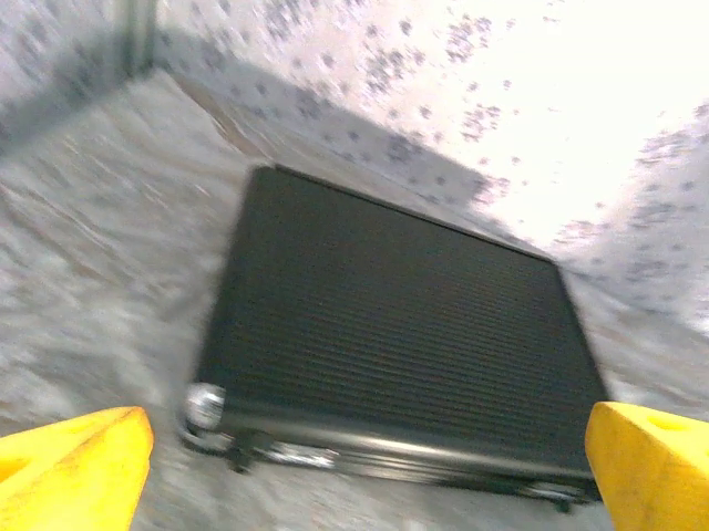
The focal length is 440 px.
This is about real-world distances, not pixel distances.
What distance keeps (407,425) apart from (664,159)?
421 millimetres

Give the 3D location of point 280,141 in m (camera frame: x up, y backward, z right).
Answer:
(0.136, -0.470, -0.086)

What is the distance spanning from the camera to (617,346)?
48.1 centimetres

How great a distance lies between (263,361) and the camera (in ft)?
0.74

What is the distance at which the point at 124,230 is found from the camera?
0.32 meters

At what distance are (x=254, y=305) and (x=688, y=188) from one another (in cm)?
49.0

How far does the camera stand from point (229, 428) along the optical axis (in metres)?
0.21

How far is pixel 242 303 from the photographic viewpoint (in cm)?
24.5

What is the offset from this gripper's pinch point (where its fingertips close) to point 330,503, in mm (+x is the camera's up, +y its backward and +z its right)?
(-107, -165, -19)

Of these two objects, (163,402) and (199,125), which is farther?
(199,125)

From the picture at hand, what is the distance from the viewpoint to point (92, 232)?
1.012 feet

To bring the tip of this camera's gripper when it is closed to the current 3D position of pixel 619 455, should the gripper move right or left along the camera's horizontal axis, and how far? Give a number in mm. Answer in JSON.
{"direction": "right", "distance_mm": 49}

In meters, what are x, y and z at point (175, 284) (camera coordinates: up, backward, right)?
(-0.013, -0.309, -0.131)

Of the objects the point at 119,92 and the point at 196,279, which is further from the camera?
the point at 119,92

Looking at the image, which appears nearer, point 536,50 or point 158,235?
point 158,235

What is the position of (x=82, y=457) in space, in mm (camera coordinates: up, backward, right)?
(-33, -73, -47)

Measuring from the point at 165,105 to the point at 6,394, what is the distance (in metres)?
0.30

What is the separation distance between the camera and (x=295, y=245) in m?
0.29

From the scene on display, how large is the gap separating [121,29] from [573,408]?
21.61 inches

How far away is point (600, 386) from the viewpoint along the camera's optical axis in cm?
32.5

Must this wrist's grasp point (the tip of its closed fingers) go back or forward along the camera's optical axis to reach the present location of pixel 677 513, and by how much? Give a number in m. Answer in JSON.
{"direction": "back", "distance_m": 0.024}

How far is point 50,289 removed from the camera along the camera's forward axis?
0.893ft

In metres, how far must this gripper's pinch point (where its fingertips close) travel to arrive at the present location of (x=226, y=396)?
0.14

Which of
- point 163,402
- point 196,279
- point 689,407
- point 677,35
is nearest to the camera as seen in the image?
point 163,402

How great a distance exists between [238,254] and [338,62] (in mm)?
288

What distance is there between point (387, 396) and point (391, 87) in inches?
13.55

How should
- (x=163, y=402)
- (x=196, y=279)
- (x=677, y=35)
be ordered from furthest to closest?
(x=677, y=35) > (x=196, y=279) > (x=163, y=402)
